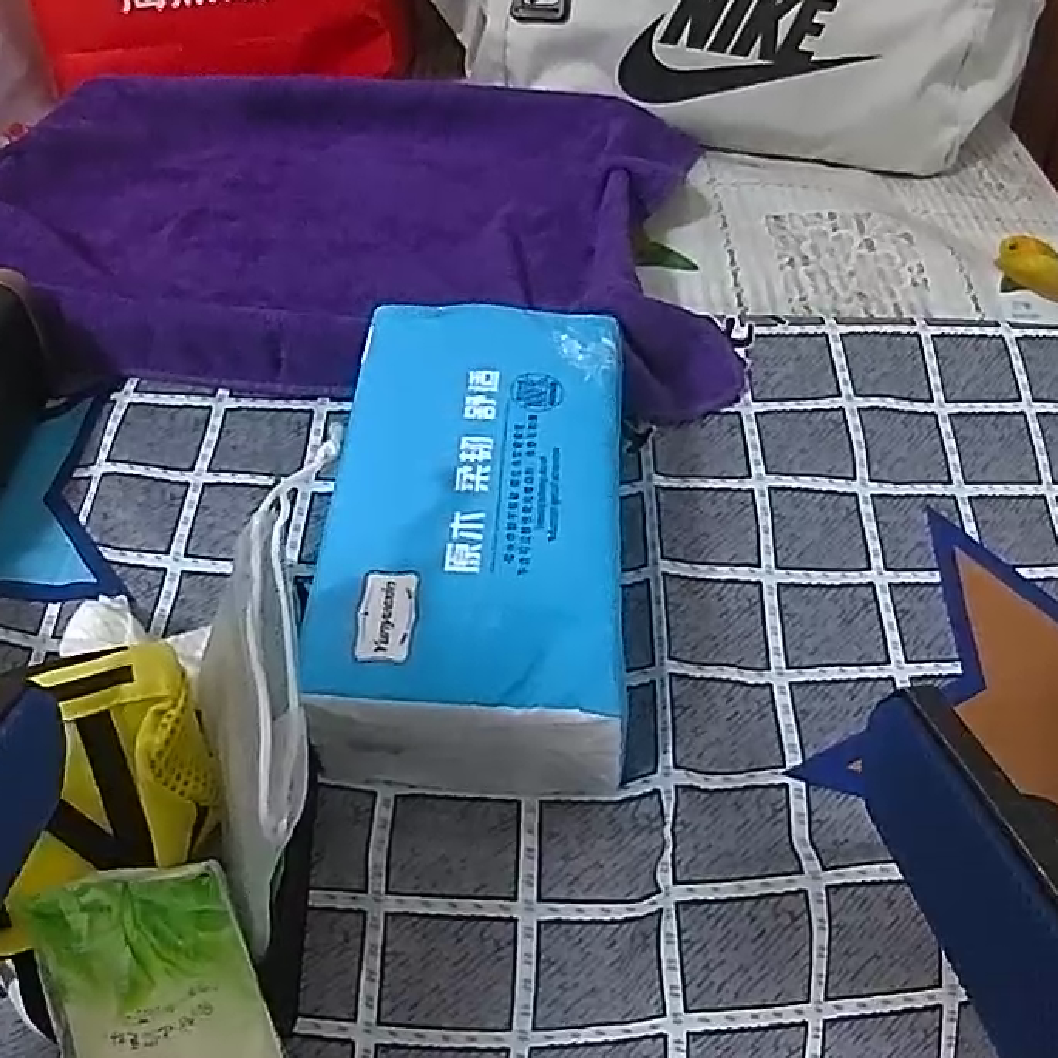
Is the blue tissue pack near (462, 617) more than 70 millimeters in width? yes
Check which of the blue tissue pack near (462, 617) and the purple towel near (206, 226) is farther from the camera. purple towel
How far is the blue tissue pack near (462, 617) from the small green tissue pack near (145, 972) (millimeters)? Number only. 126
